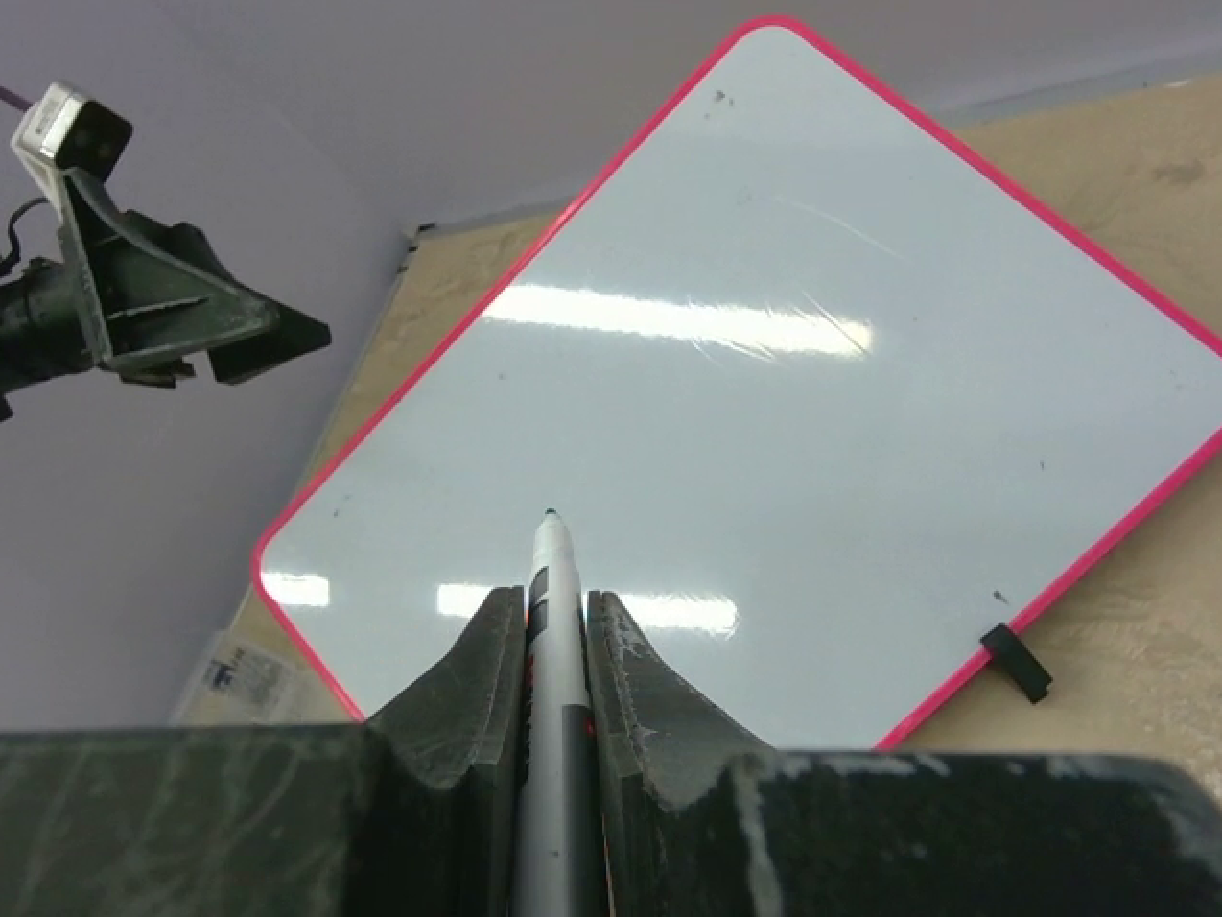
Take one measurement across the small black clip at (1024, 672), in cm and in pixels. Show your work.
Actual span: about 3.5 cm
Opposite edges: (991, 632), (1045, 697)
Apparent span = sqrt((1045 - 991)^2 + (697 - 632)^2) = 85 px
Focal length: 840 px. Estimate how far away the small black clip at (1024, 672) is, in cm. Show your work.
Distance from the camera = focal length * actual span / apparent span = 840 * 3.5 / 85 = 34.6 cm
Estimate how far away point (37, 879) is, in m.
0.031
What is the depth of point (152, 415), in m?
0.790
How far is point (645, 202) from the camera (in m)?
0.426
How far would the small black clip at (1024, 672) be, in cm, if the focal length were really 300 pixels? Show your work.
Distance from the camera = focal length * actual span / apparent span = 300 * 3.5 / 85 = 12.4 cm
